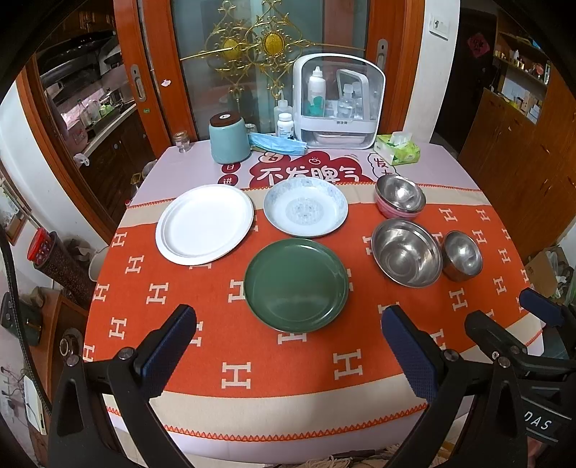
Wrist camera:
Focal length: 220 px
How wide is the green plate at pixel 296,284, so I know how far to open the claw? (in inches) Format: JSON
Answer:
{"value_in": 7.1}
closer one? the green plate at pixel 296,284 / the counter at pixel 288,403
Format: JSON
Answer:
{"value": "counter"}
